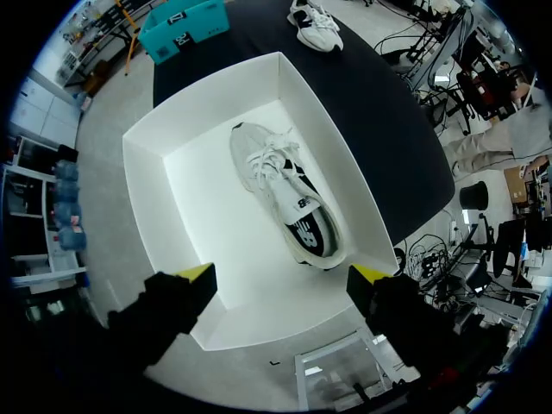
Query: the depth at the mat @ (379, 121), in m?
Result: ~0.357 m
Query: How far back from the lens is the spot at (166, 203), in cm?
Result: ~30.6 cm
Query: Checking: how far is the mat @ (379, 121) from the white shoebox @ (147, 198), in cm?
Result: ~51.2 cm
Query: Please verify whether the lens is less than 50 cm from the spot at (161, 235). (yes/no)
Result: Yes
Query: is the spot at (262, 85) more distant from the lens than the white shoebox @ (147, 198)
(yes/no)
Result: Yes
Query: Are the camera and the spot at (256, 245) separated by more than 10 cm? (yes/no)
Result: Yes
